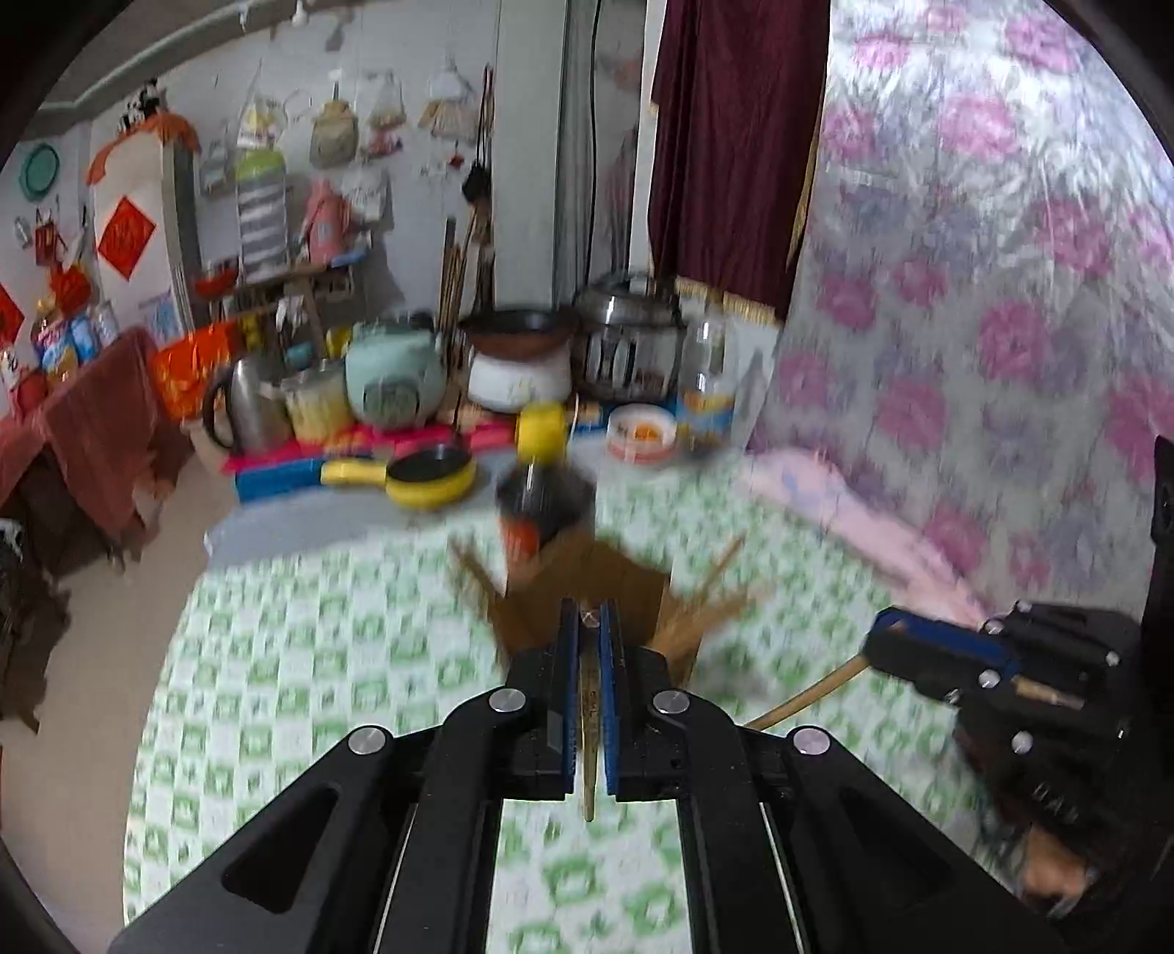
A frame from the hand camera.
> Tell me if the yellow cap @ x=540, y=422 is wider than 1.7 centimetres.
yes
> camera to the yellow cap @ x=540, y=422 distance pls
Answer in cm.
30.3 centimetres
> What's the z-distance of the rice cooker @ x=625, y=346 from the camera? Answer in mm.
892 millimetres
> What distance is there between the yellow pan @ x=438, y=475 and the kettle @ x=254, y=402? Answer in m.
0.515 metres
